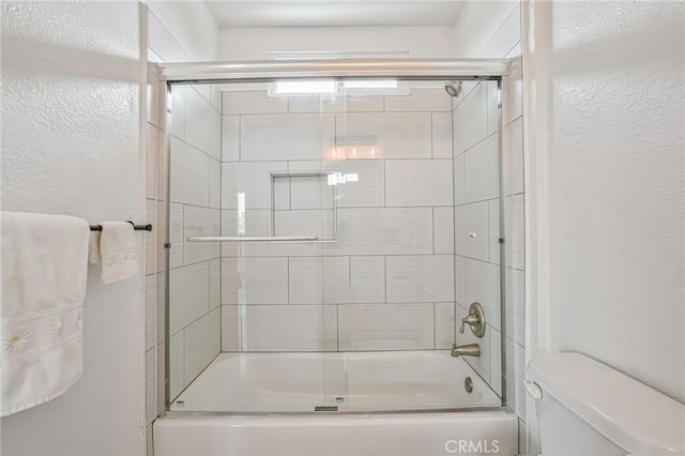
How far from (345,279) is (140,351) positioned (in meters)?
0.92

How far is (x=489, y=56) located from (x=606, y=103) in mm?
746

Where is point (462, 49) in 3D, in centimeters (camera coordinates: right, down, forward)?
(71, -105, 183)

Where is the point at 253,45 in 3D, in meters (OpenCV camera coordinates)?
(-0.58, -1.18, 2.00)

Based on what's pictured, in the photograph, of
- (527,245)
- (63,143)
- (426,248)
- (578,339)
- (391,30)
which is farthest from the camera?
(391,30)

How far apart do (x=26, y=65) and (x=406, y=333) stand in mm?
1707

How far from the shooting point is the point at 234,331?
1.77 meters

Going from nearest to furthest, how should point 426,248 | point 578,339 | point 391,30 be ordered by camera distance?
1. point 578,339
2. point 426,248
3. point 391,30

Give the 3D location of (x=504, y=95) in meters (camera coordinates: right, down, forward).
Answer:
(0.66, -0.54, 1.26)

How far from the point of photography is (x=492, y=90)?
1.32m

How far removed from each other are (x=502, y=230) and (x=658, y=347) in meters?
0.65

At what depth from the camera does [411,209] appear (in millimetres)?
1635

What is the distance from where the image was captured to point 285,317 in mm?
1770

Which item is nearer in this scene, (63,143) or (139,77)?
(63,143)

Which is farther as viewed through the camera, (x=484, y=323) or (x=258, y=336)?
(x=258, y=336)

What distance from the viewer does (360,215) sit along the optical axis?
161cm

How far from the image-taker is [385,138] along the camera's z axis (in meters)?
1.63

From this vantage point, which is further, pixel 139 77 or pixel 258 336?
pixel 258 336

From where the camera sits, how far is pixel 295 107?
1.60 meters

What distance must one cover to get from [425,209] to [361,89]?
68 centimetres

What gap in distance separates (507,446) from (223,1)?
8.36ft

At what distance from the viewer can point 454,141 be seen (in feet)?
5.45

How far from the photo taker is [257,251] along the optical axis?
5.74 feet
